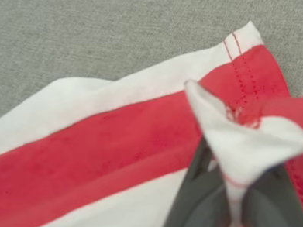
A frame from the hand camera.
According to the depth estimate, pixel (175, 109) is 18.2 cm from the camera.
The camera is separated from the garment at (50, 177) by 18.9 cm.
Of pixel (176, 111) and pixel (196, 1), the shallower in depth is pixel (176, 111).
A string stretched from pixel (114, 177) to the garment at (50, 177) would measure 3.5 cm.
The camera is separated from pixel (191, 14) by 21.6 cm.
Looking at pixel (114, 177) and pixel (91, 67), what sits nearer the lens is pixel (114, 177).
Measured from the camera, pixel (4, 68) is 24.3 cm away.
